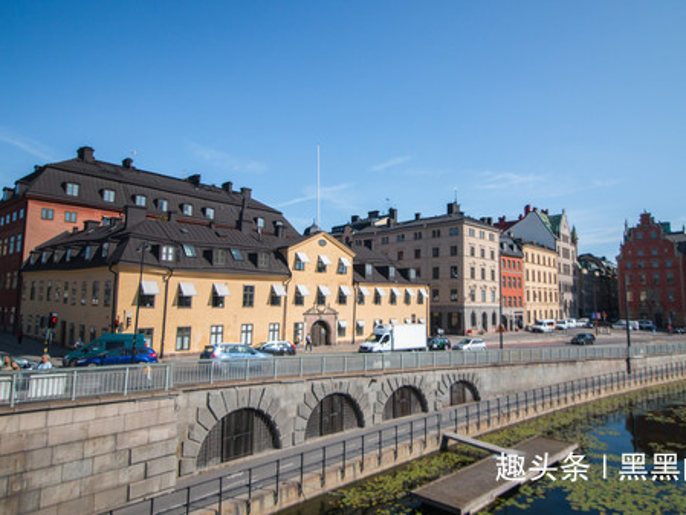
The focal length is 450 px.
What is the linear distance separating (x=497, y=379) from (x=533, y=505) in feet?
46.6

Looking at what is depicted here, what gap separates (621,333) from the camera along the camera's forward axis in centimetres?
6405

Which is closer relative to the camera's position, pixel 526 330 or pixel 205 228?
pixel 205 228

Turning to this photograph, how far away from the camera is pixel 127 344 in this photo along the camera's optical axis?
26.6m

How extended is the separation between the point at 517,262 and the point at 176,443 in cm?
6764

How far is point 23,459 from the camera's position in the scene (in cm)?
1343

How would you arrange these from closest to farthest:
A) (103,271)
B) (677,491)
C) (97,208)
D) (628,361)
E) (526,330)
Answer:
(677,491)
(103,271)
(628,361)
(97,208)
(526,330)

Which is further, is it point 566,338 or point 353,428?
point 566,338

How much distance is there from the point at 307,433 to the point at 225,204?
131 feet

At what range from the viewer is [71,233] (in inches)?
1846

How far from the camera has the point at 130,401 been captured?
51.6ft

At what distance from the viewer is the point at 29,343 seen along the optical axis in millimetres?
39785

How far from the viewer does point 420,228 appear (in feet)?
223

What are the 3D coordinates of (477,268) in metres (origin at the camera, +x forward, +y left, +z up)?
(64.68, -19.85, -1.60)

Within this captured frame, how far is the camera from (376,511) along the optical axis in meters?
16.7

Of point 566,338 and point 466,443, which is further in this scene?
point 566,338

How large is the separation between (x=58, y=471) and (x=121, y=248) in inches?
862

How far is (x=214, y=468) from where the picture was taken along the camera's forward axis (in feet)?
59.8

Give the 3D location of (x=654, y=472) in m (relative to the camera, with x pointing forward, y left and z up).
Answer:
(19.68, -14.45, -10.00)

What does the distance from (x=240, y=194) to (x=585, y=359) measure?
47.6m

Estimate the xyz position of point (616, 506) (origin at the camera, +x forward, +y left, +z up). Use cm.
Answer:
(1693, -1083, -986)

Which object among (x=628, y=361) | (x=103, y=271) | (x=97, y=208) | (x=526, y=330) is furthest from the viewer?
(x=526, y=330)

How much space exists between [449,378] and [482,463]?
8678mm
